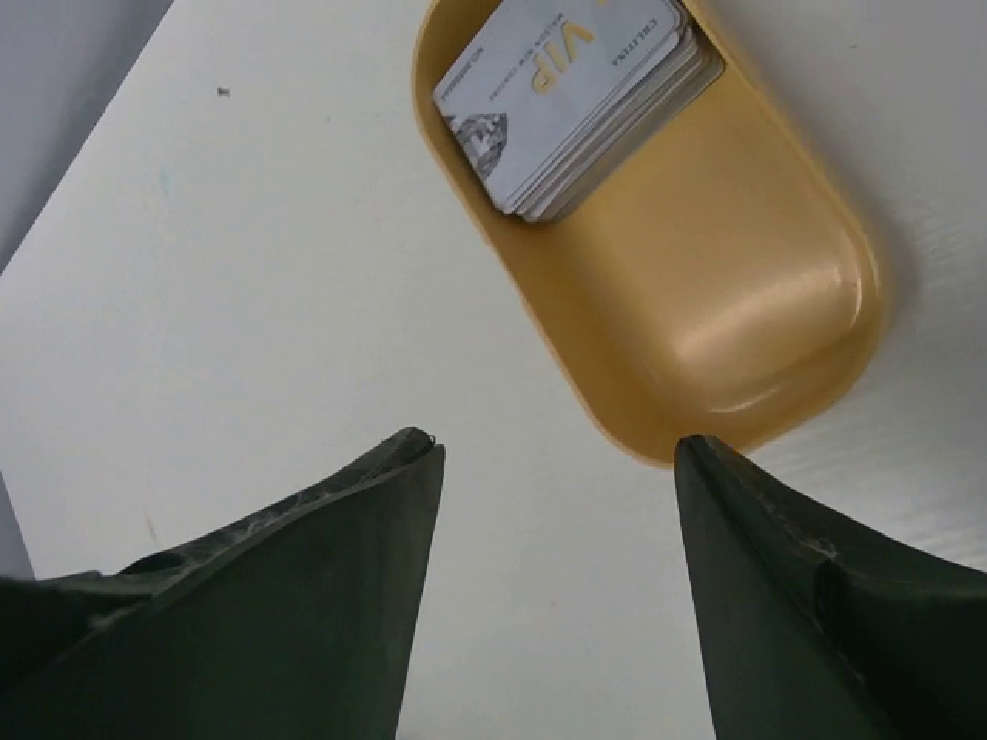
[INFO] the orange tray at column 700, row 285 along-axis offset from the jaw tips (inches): 3.7
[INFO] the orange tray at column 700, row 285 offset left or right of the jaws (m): 0.050 to the right
